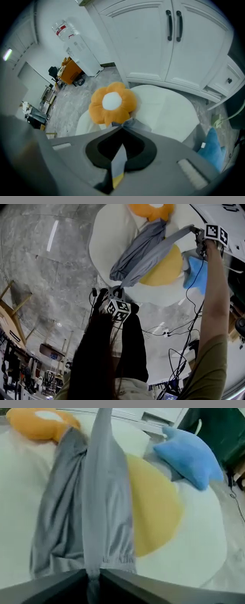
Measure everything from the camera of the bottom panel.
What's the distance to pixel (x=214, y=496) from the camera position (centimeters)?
Approx. 48.7 cm.
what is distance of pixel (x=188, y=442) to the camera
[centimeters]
Approx. 47.7 cm.
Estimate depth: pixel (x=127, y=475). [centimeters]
Approx. 37.2 cm.
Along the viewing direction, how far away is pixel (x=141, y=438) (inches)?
Approx. 25.4 in.
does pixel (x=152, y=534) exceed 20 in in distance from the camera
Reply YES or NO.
NO.
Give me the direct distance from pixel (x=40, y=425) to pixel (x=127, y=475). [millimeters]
Approx. 313 mm.
